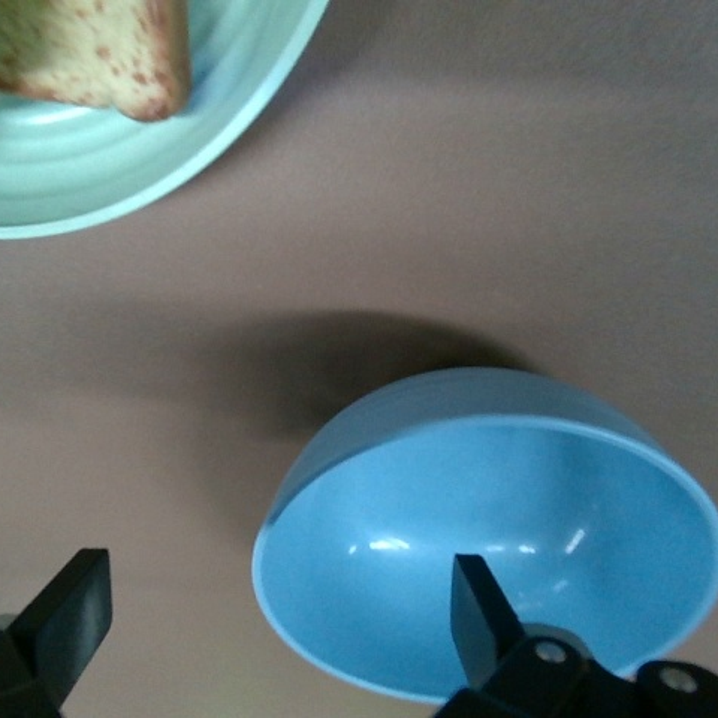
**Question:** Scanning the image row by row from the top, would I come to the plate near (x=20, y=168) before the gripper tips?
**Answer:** yes

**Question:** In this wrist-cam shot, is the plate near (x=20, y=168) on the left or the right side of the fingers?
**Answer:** left

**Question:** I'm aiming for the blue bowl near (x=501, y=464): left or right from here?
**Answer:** right

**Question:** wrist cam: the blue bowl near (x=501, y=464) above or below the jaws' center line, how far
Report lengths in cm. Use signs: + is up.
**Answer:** 2.3

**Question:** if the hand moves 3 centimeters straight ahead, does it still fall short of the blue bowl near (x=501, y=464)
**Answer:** yes

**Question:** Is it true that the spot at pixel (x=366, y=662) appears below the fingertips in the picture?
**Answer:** yes

